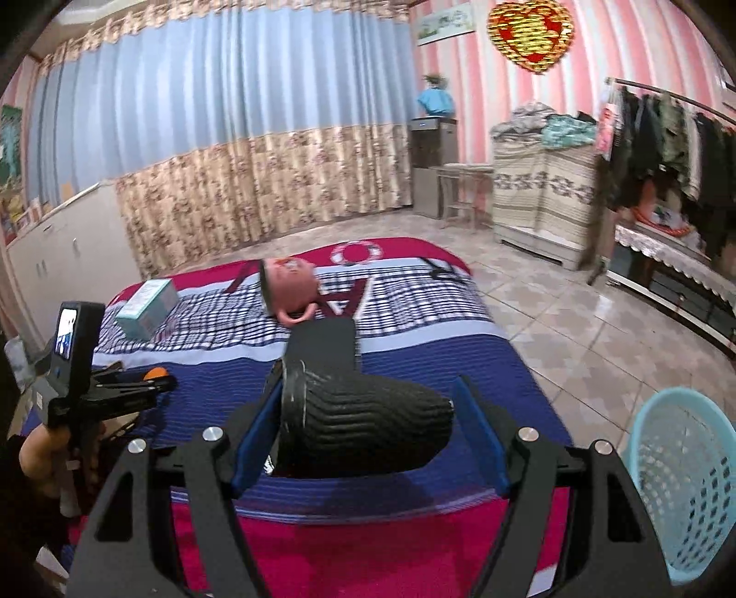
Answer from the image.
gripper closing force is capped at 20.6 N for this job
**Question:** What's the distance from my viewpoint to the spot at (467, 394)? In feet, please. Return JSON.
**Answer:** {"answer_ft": 0.3}

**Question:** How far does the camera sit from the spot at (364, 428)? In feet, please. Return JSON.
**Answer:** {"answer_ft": 0.3}

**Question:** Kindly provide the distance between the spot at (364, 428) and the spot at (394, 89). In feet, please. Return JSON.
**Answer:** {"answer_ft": 10.3}

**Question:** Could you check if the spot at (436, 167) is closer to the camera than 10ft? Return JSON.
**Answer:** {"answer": true}

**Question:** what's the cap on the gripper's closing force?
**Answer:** 20.6 N

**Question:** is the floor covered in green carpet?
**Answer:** no, it's tiled

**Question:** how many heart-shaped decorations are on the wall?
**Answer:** just one

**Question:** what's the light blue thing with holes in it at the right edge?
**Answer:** a plastic basket

